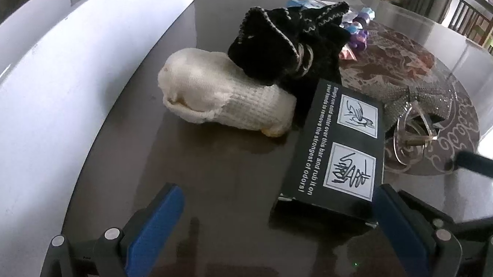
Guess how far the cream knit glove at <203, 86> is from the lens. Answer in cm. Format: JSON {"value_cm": 14.4}
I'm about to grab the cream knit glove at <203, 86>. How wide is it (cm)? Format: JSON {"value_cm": 4.6}
